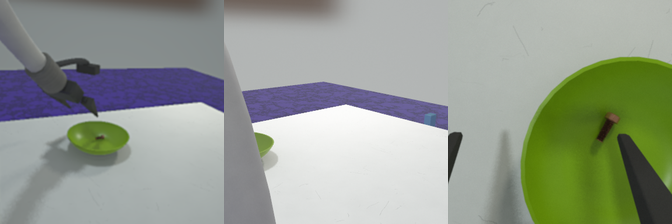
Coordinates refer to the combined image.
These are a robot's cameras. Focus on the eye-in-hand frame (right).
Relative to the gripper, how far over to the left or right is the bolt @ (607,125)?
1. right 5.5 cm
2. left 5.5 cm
1
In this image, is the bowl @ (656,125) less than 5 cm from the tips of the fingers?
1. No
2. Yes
1
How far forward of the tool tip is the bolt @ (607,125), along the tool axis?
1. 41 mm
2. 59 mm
1
